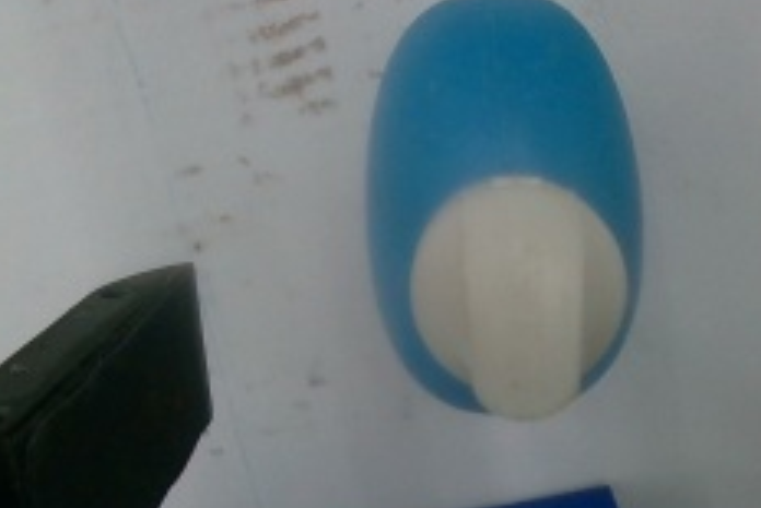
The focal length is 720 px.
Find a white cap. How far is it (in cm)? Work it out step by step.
Location: (516, 283)
Edge pixels: (445, 366), (596, 215)
Size in the image = √((596 − 445)² + (366 − 215)²) = 214 px
Actual size ≈ 3.1 cm
Depth = focal length × actual size / size in the image = 720 × 3.1 / 214 = 10.4 cm
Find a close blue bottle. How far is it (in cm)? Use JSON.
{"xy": [503, 185], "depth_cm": 10.8}
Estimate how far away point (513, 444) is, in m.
0.31
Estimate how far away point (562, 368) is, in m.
0.10
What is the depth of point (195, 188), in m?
0.29
